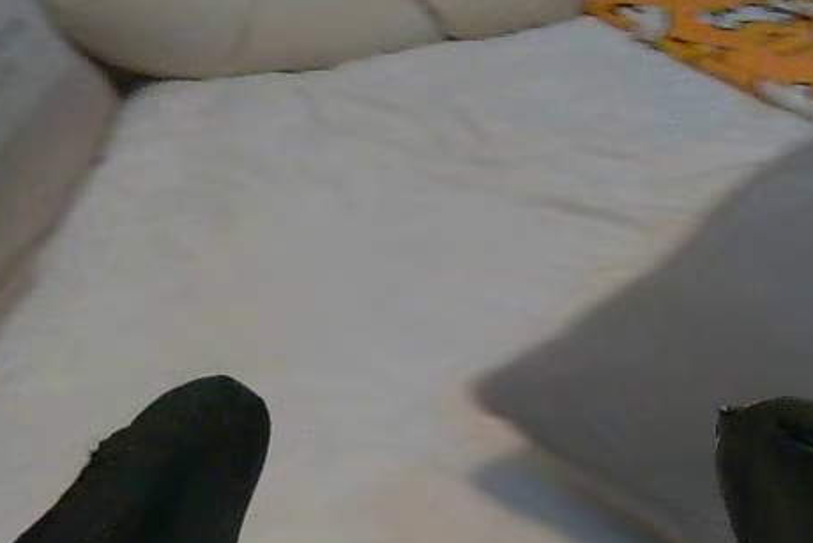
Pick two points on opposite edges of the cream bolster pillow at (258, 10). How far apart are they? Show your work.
True size ≈ 67.0 cm
Endpoints: (52, 10), (578, 10)
Apparent size = 578 − 52 = 526 px
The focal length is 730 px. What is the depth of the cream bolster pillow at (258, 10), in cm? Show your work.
Distance from the camera = focal length × true size / apparent size = 730 × 67.0 / 526 = 93.0 cm
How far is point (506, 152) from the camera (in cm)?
67.9
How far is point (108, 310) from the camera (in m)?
0.525
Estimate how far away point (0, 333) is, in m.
0.513
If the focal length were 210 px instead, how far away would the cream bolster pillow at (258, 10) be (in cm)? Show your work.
Distance from the camera = focal length × true size / apparent size = 210 × 67.0 / 526 = 26.7 cm
